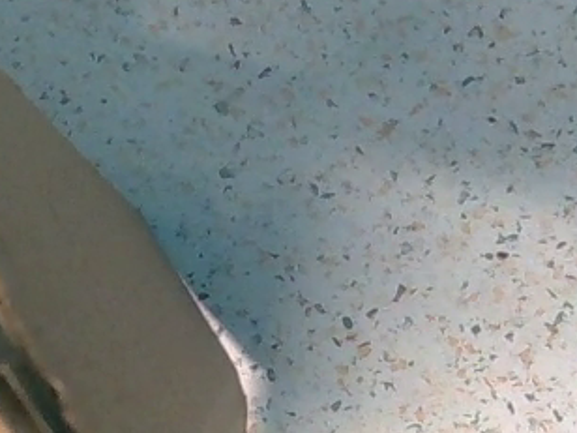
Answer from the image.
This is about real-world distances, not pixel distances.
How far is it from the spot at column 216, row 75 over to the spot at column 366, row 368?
3.4 in
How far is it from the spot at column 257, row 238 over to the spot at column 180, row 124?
1.4 in
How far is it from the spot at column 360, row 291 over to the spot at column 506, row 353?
1.6 in
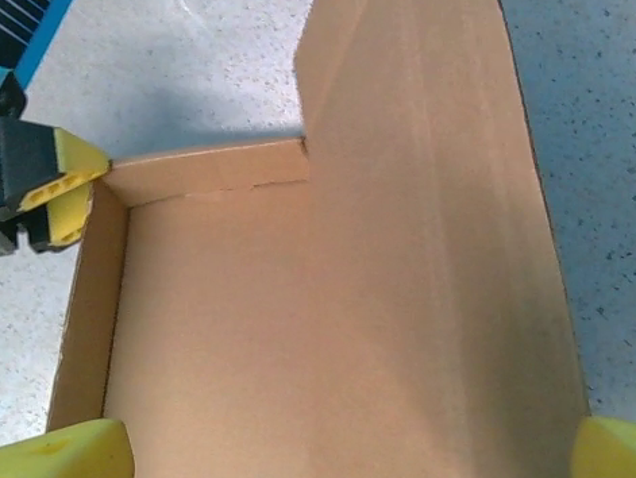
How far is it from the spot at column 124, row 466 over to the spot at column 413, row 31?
6.4 in
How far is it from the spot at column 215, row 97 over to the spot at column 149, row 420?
11.7 in
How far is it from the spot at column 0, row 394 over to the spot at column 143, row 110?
12.1 in
